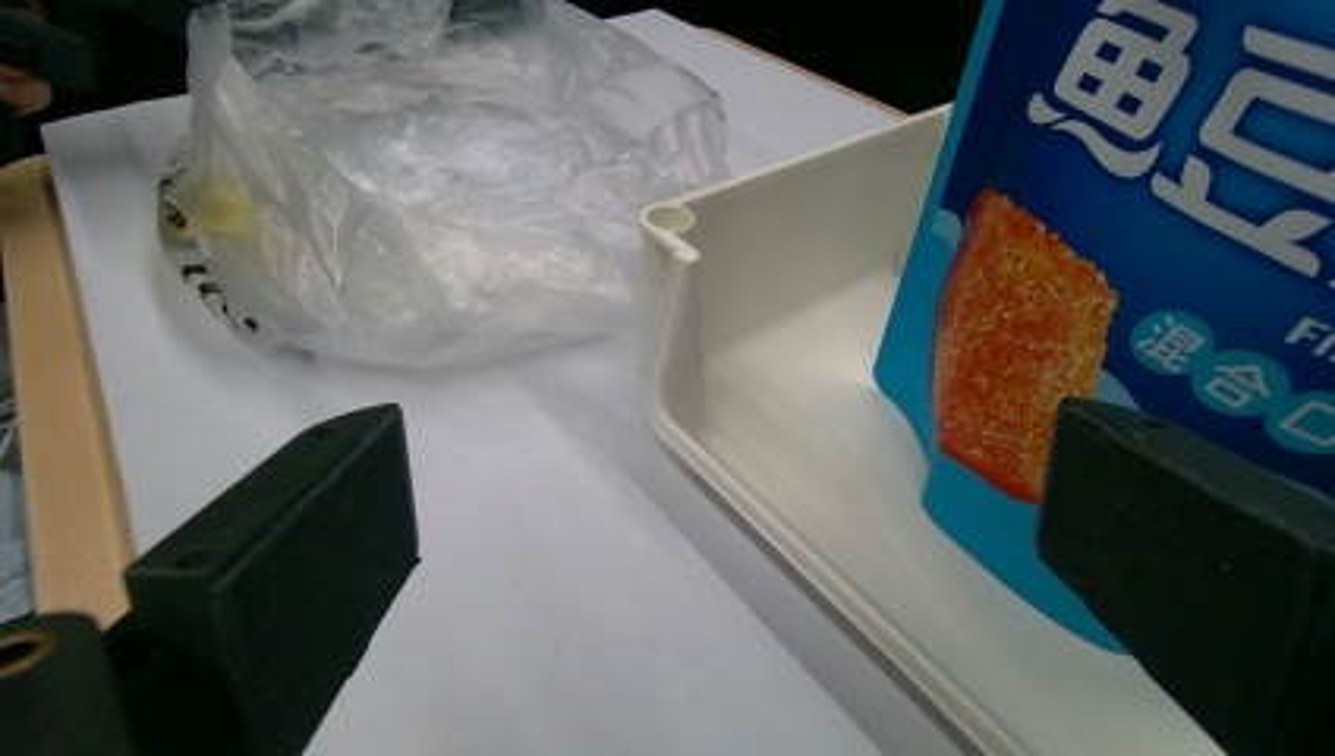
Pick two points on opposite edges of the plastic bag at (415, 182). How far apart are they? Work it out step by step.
True span: about 25.2 cm
Opposite edges: (162, 182), (703, 182)
Apparent span = 703 - 162 = 541 px
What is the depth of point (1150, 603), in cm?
7.6
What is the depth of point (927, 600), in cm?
22.3
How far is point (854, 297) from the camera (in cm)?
33.7
